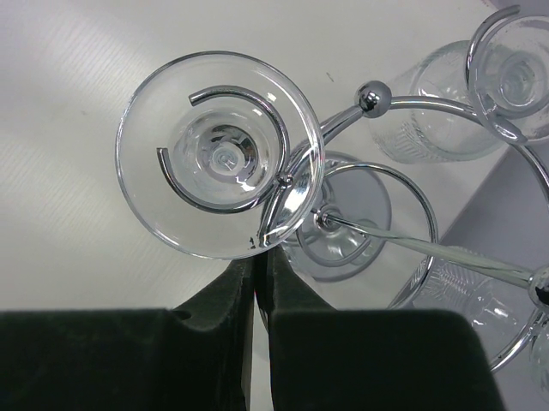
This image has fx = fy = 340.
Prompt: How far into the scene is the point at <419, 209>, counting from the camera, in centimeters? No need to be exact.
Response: 40

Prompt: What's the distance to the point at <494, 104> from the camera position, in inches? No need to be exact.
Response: 6

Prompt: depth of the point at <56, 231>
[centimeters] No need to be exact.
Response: 36

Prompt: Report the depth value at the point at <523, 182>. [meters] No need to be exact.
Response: 0.39

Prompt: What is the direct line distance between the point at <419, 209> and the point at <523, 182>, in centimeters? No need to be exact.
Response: 13

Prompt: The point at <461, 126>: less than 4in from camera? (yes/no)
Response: no

